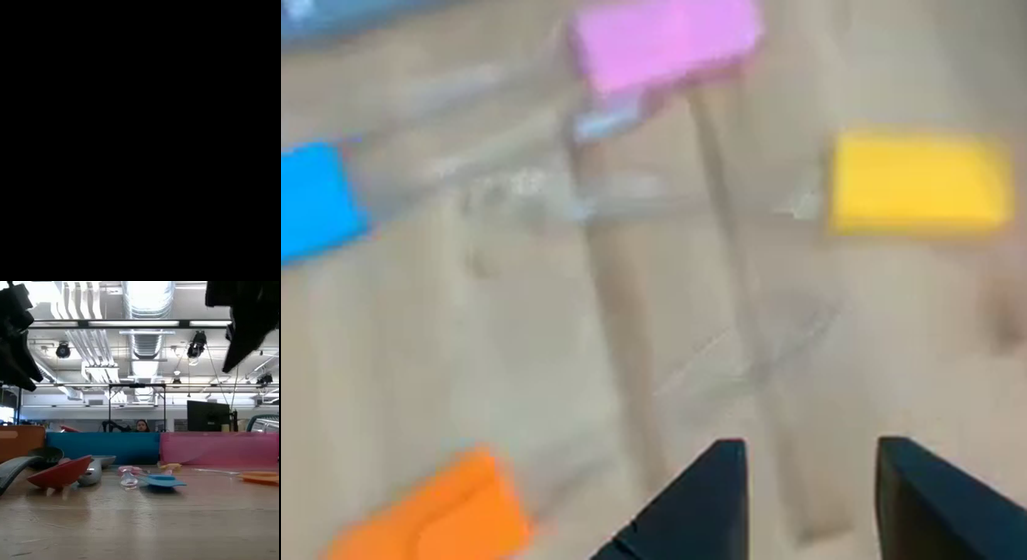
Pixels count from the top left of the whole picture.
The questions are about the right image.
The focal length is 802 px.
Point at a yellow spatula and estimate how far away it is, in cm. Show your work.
Location: (920, 182)
Opposite edges: (828, 180), (1011, 189)
Apparent size = sqrt((1011 - 828)^2 + (189 - 180)^2) = 183 px
Actual size: about 6.1 cm
Distance from the camera = focal length * actual size / apparent size = 802 * 6.1 / 183 = 26.7 cm
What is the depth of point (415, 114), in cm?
25.8
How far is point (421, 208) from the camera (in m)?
0.25
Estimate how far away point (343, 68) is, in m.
0.26
